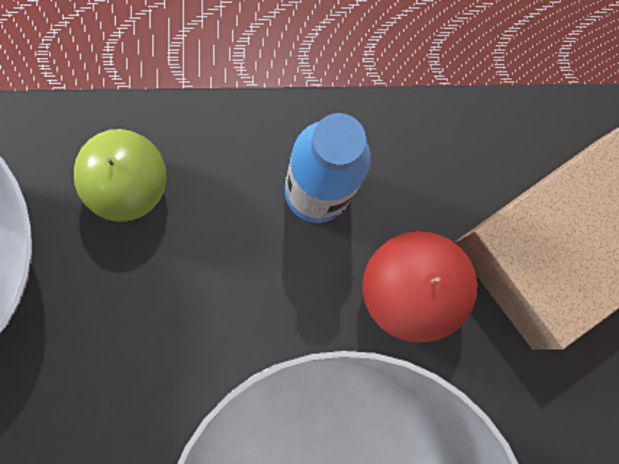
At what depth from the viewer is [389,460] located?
457mm

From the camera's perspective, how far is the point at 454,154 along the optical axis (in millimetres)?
507

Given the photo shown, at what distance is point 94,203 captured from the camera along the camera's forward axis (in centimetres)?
43.0

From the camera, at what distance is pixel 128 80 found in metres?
1.48

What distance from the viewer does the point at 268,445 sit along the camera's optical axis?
45.1 cm

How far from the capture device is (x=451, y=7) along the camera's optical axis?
5.188ft

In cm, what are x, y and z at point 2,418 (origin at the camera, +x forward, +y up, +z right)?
(44.0, -13.2, -21.8)

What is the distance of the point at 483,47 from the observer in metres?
1.57

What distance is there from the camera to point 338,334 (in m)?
0.47

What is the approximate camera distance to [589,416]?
48.0cm
